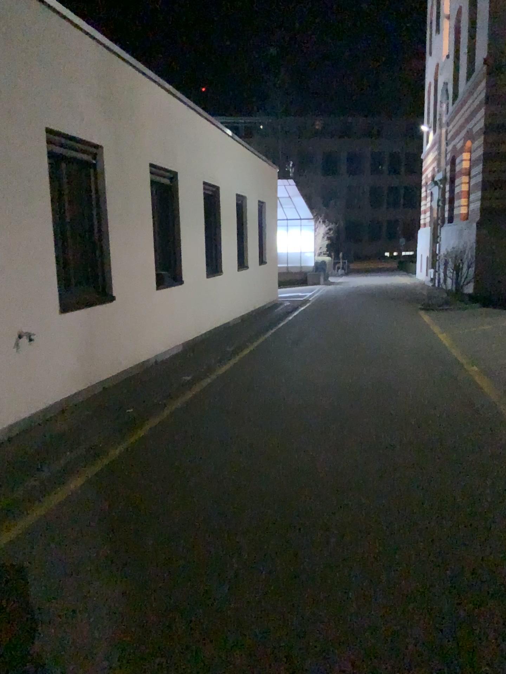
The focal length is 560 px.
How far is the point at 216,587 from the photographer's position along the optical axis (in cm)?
265

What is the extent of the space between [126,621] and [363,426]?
3.03 meters

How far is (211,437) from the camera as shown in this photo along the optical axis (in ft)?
16.1

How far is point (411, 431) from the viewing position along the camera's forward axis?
478 centimetres

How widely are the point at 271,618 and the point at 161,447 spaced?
247 cm

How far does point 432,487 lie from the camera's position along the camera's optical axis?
3.70 meters

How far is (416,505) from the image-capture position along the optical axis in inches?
135

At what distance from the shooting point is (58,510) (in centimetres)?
355

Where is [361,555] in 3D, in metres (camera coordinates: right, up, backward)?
(0.56, -1.16, -2.88)

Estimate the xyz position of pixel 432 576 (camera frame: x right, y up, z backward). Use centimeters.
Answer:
(86, -118, -268)

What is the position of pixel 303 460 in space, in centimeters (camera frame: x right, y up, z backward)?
(39, -100, -426)

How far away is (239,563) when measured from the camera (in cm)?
285

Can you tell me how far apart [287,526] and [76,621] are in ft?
4.12

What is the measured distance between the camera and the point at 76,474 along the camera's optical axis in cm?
416

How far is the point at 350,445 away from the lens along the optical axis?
4.55m

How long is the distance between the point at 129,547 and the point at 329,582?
3.65 feet
